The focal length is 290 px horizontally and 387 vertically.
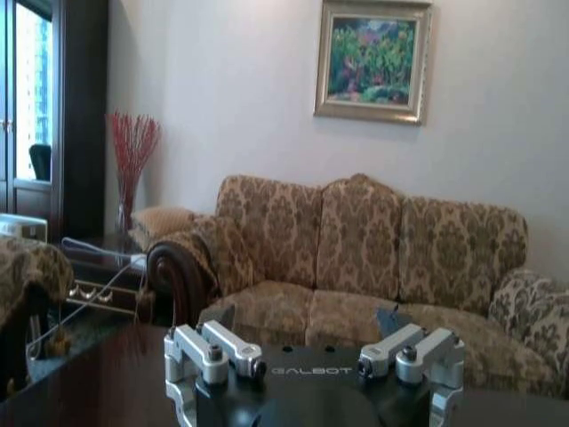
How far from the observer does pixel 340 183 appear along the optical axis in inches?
84.56

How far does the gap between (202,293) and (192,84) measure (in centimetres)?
152.5

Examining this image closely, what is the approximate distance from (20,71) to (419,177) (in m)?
3.147

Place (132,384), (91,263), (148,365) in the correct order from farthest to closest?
(91,263) → (148,365) → (132,384)

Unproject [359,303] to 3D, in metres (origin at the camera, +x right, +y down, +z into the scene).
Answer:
(0.419, 0.383, 1.699)

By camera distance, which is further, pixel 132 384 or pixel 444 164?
pixel 444 164

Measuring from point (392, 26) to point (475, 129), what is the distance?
859 mm

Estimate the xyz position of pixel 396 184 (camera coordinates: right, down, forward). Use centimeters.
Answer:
(84.6, -18.9, 227.2)

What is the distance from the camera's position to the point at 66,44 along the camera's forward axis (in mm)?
2159

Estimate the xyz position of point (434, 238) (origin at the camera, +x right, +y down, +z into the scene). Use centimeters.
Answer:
(96.8, 11.1, 191.5)

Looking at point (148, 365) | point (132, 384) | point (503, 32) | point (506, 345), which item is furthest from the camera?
point (503, 32)

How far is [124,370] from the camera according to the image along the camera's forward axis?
817 mm

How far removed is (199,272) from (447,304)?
5.066ft

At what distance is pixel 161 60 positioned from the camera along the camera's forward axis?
98.78 inches

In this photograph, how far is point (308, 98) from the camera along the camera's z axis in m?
2.344

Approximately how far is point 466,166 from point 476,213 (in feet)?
1.323

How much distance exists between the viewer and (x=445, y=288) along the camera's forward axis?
1864mm

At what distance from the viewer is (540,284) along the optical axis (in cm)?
159.0

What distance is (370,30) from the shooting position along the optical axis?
2238 mm

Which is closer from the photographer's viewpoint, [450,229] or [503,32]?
[450,229]

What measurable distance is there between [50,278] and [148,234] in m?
0.768

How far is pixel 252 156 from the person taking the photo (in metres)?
2.420

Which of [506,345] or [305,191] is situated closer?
[506,345]
